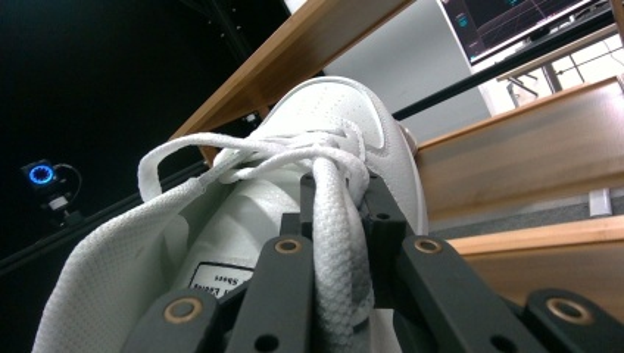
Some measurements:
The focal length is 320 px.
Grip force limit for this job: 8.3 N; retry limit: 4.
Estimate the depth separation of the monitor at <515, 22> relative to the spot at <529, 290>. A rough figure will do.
108 cm

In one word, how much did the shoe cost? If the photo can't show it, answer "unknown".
Unknown

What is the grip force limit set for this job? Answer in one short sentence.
The grip force limit is 8.3 N.

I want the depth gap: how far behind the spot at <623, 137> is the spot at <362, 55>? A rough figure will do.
163 cm

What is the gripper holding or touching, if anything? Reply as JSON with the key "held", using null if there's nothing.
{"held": "shoelace"}

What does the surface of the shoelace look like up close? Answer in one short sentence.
It has a woven, braided texture.

